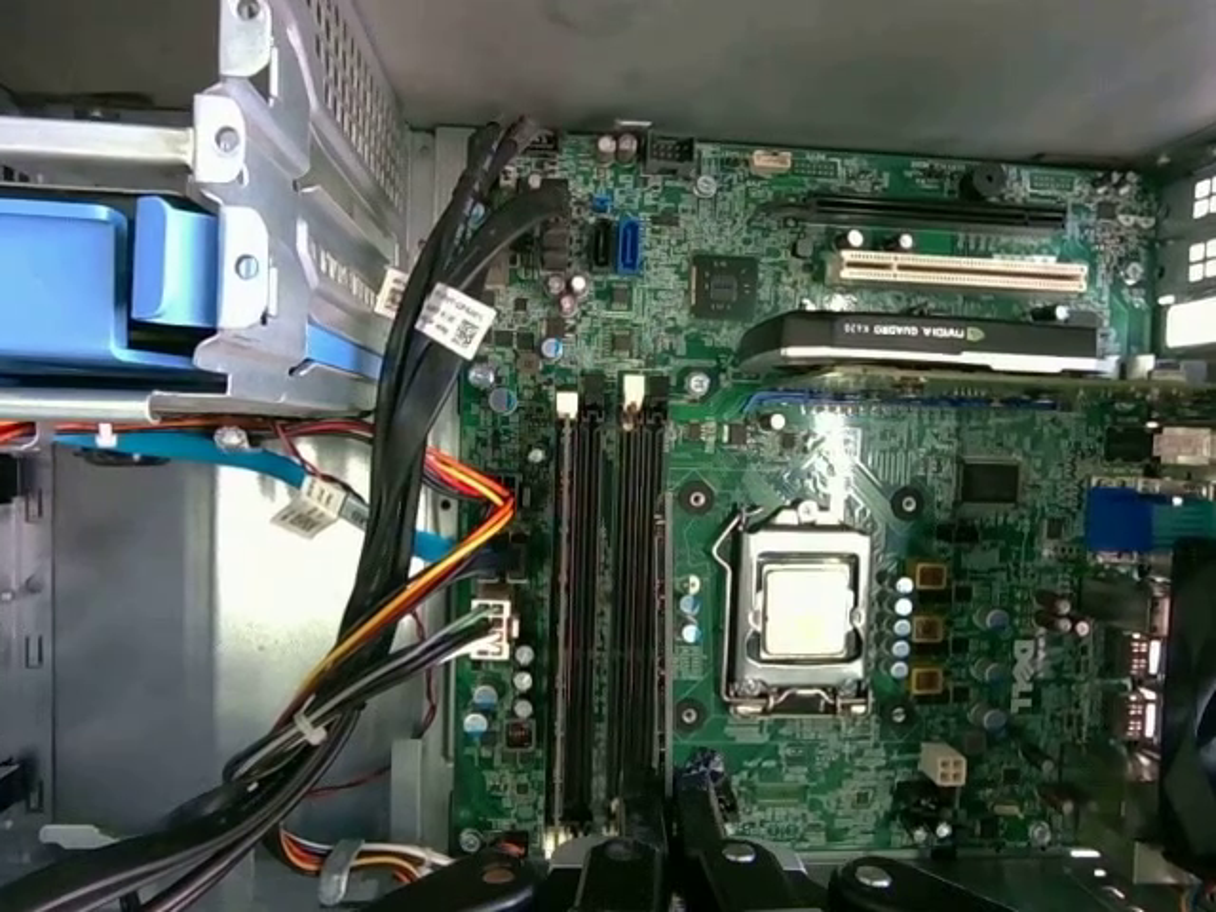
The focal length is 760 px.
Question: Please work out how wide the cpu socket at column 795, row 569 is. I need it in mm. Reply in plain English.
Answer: Width-wise, the cpu socket at column 795, row 569 comes in at 49 mm.

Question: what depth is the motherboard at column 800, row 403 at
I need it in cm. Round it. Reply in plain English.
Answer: The z-distance from the camera to the motherboard at column 800, row 403 is 26 cm.

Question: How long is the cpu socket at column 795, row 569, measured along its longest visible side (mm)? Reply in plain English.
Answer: The length of the cpu socket at column 795, row 569 is about 72 mm.

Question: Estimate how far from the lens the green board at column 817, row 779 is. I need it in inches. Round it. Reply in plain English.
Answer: In this image, the depth of the green board at column 817, row 779 is roughly 10 in.

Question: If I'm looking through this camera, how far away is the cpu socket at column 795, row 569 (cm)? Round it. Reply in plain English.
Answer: Measured from the camera, the cpu socket at column 795, row 569 is 25 cm away.

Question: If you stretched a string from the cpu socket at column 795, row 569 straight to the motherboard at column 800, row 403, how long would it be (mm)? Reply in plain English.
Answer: The motherboard at column 800, row 403 lies at a distance from the cpu socket at column 795, row 569 of about 56 mm.

